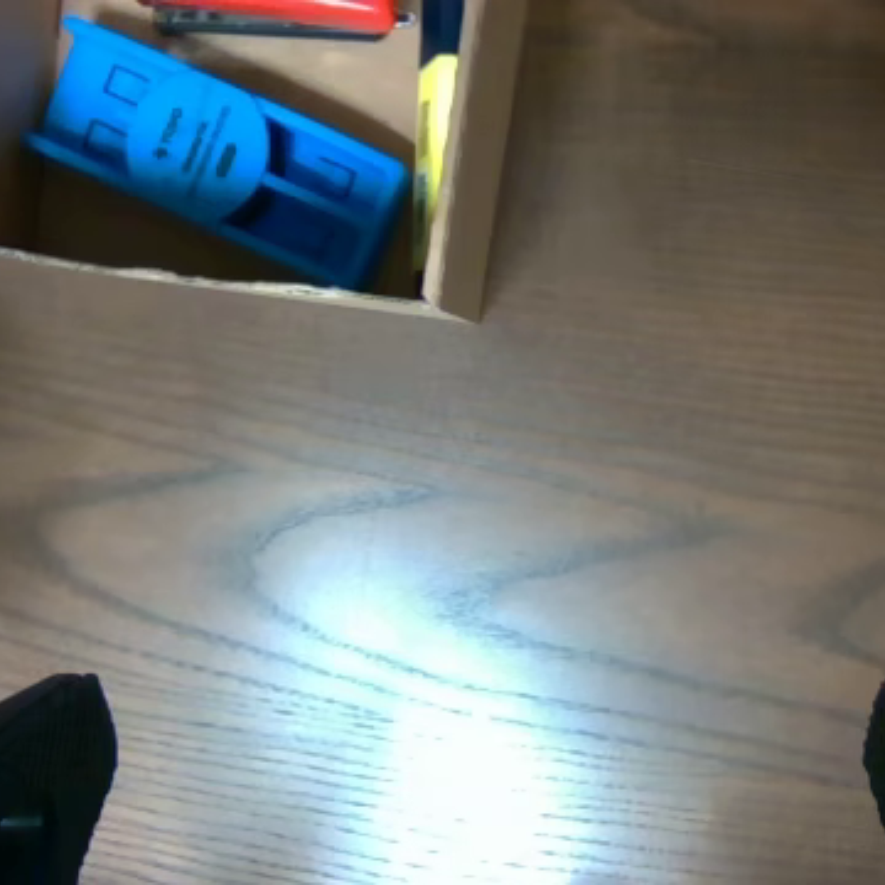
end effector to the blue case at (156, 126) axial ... 23.6 centimetres
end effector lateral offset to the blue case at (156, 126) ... left 12.1 centimetres
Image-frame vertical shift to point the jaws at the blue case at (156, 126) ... up
